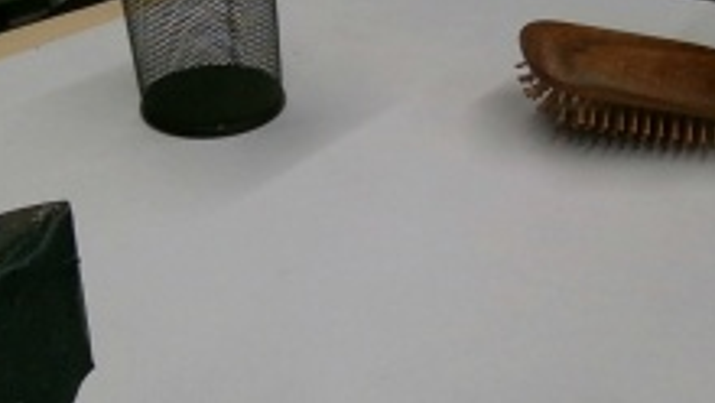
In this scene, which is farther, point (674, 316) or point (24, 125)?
point (24, 125)

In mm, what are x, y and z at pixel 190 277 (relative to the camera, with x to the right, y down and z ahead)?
(-69, 32, 293)

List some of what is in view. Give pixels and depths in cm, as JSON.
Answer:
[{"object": "brush", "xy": [638, 73], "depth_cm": 35.1}]

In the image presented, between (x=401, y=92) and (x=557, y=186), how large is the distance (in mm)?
128

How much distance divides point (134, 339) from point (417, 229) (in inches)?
5.11

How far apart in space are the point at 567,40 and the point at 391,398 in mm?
221

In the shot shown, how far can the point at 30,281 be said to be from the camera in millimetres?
79

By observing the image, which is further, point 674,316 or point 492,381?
point 674,316

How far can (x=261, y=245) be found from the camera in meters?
0.311

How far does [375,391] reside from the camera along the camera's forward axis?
24.2 centimetres

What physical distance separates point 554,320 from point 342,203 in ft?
0.380

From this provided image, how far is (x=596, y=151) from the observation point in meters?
0.376

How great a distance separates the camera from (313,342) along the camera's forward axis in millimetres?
262

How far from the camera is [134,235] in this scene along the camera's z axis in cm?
31.7

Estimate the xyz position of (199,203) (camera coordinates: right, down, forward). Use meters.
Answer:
(-0.074, 0.001, 0.338)

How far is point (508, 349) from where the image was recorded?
0.258 metres

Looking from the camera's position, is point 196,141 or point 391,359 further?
point 196,141

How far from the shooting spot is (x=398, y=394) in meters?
0.241
